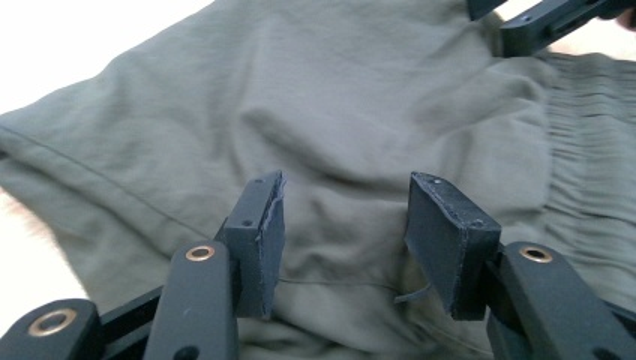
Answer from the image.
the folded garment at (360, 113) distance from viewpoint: 17.4cm.
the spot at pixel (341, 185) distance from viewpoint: 14.4cm.
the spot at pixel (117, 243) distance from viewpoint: 11.8cm.
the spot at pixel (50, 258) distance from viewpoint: 13.2cm.
